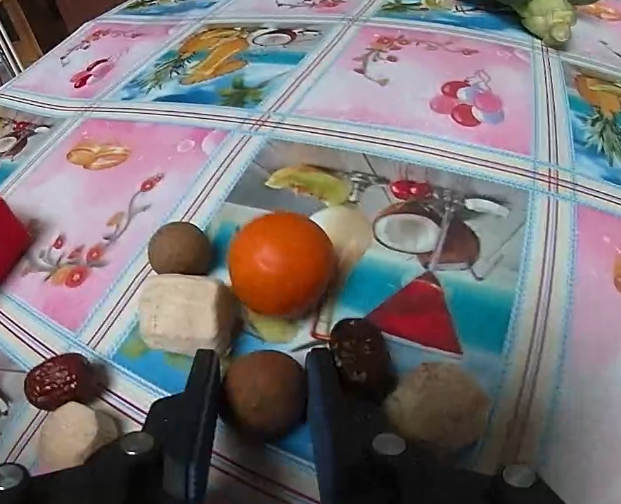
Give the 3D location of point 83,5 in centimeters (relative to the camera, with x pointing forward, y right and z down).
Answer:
(124.8, -80.9, -92.2)

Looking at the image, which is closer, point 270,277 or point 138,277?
point 270,277

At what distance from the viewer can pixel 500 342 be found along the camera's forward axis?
0.13 metres

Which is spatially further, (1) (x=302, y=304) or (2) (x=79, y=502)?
(1) (x=302, y=304)

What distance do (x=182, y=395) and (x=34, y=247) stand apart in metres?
0.14

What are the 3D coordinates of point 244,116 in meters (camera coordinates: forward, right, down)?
(0.223, -0.034, -0.073)

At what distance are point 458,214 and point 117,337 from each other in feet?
0.45

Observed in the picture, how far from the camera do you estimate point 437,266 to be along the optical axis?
0.15 metres

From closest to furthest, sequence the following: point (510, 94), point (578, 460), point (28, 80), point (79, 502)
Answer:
1. point (79, 502)
2. point (578, 460)
3. point (510, 94)
4. point (28, 80)

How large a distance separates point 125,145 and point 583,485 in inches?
10.24

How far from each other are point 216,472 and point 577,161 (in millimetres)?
196

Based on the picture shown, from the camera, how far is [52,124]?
264mm

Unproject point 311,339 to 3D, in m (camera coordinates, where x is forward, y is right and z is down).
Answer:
(0.138, 0.000, 0.028)

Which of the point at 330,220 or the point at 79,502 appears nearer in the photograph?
the point at 79,502

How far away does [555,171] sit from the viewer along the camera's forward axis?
171mm

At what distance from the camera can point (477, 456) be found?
0.11m

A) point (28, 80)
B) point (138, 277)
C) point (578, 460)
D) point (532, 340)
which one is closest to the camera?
point (578, 460)

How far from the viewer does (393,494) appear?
6.9 cm

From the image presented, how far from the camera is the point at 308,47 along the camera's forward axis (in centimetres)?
27.1

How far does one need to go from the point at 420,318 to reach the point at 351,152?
0.09m

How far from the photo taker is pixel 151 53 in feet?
1.02

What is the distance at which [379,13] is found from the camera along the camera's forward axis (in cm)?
30.2

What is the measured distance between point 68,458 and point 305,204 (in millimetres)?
128
